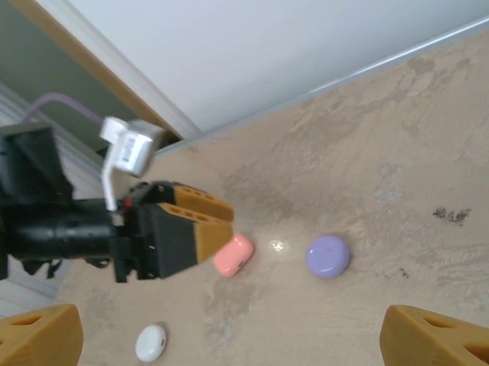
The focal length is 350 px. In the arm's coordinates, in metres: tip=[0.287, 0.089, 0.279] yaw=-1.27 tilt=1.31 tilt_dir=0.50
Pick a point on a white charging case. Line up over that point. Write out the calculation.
White charging case: at (150, 342)
Spot straight below the gripper: below the picture
Error right in the picture ≈ -0.327 m
Error up in the picture ≈ 0.148 m
Picture right, in the arm's axes = (cos(yaw), sin(yaw)) = (cos(-1.27), sin(-1.27)) = (0.296, -0.955)
Picture up, in the arm's axes = (-sin(yaw), cos(yaw)) = (0.955, 0.296)
Move = error right × picture right + error up × picture up = -0.327 × (0.296, -0.955) + 0.148 × (0.955, 0.296) = (0.045, 0.356) m
Target = tip + move = (0.287, 0.089) + (0.045, 0.356) = (0.332, 0.445) m
Distance to move = √(0.045² + 0.356²) = 0.359 m
Lined up before the move (within 0.02 m)? 0.359 ≥ 0.02, so no
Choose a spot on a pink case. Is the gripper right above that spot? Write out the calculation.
Pink case: at (233, 254)
Spot straight below the gripper: below the picture
Error right in the picture ≈ -0.180 m
Error up in the picture ≈ 0.232 m
Picture right, in the arm's axes = (cos(yaw), sin(yaw)) = (cos(-1.27), sin(-1.27)) = (0.296, -0.955)
Picture up, in the arm's axes = (-sin(yaw), cos(yaw)) = (0.955, 0.296)
Move = error right × picture right + error up × picture up = -0.180 × (0.296, -0.955) + 0.232 × (0.955, 0.296) = (0.168, 0.241) m
Target = tip + move = (0.287, 0.089) + (0.168, 0.241) = (0.455, 0.330) m
Distance to move = √(0.168² + 0.241²) = 0.294 m
Lined up (within 0.02 m)? 0.294 ≥ 0.02, so no
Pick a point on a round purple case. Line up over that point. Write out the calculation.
Round purple case: at (328, 255)
Spot straight below the gripper: below the picture
Error right in the picture ≈ -0.051 m
Error up in the picture ≈ 0.178 m
Picture right, in the arm's axes = (cos(yaw), sin(yaw)) = (cos(-1.27), sin(-1.27)) = (0.296, -0.955)
Picture up, in the arm's axes = (-sin(yaw), cos(yaw)) = (0.955, 0.296)
Move = error right × picture right + error up × picture up = -0.051 × (0.296, -0.955) + 0.178 × (0.955, 0.296) = (0.155, 0.101) m
Target = tip + move = (0.287, 0.089) + (0.155, 0.101) = (0.442, 0.190) m
Distance to move = √(0.155² + 0.101²) = 0.185 m
Lined up before the move (within 0.02 m)? 0.185 ≥ 0.02, so no
